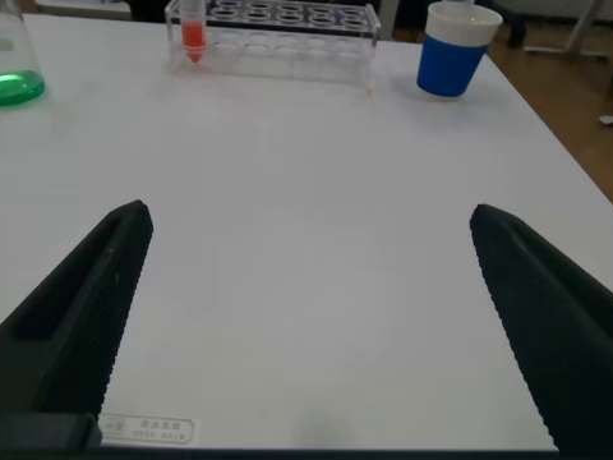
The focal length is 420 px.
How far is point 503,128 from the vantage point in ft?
1.549

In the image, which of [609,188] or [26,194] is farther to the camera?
[609,188]

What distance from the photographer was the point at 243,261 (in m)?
0.292

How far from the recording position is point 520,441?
0.732ft

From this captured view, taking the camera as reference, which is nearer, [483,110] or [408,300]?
[408,300]

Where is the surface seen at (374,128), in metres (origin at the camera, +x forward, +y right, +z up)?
(0.446, 0.072, 0.108)

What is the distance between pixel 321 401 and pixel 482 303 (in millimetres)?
134

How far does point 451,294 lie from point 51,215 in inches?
11.79

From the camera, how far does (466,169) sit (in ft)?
1.336

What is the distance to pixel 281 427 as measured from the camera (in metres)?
0.213

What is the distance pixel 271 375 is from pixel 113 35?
1.805 ft

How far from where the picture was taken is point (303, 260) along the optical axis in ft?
0.979

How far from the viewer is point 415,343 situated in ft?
0.850

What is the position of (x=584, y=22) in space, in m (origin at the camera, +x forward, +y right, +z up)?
(2.651, 1.703, 1.275)

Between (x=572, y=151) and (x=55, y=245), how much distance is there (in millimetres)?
2156

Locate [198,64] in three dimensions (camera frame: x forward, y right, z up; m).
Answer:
(0.518, -0.137, 0.209)

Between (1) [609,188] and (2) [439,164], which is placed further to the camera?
(1) [609,188]

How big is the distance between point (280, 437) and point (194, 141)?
0.283 m

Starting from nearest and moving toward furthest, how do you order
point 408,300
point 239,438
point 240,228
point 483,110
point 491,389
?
1. point 239,438
2. point 491,389
3. point 408,300
4. point 240,228
5. point 483,110

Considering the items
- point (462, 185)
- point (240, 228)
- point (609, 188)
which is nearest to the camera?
point (240, 228)

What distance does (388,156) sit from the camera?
0.409m

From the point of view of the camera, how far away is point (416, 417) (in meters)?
0.226

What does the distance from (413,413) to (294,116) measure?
321 millimetres
